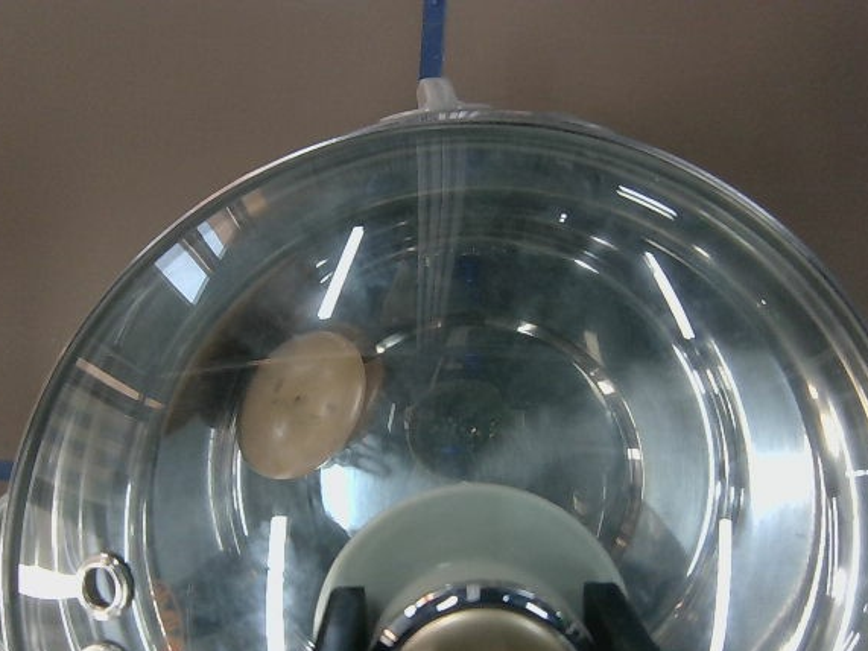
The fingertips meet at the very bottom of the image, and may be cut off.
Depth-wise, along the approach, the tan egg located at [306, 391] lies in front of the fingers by 3.0 inches.
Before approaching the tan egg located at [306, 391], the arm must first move 1.9 inches to the left and 1.6 inches up.
